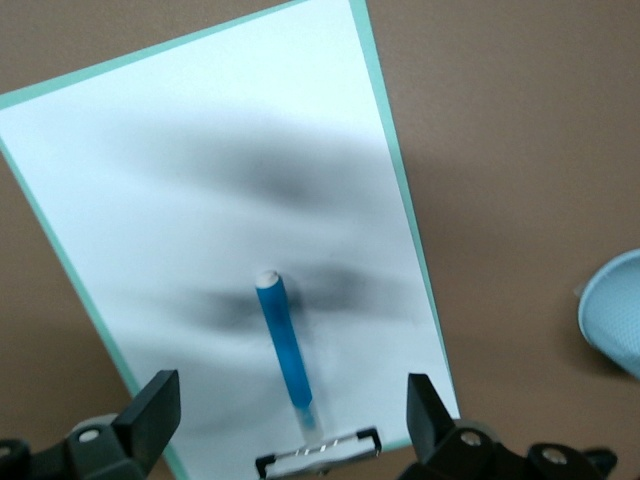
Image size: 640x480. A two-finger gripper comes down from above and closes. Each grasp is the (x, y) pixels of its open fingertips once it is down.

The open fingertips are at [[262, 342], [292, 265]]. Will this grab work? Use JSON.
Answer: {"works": false, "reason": "slips"}

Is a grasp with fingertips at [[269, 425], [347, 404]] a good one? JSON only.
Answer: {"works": false, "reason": "misses"}

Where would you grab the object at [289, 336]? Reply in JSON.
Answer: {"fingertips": [[260, 347], [313, 336]]}

